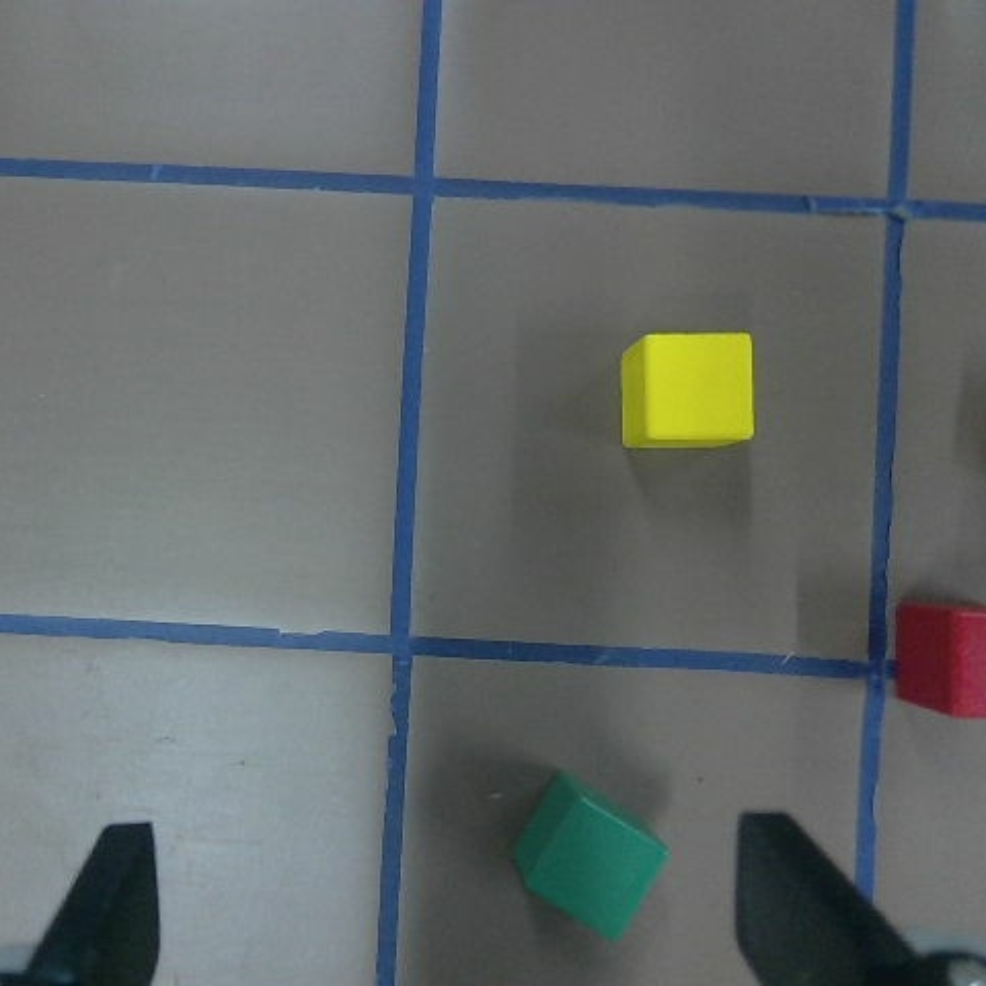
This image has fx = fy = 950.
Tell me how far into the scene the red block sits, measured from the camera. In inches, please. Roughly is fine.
17

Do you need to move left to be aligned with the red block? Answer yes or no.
no

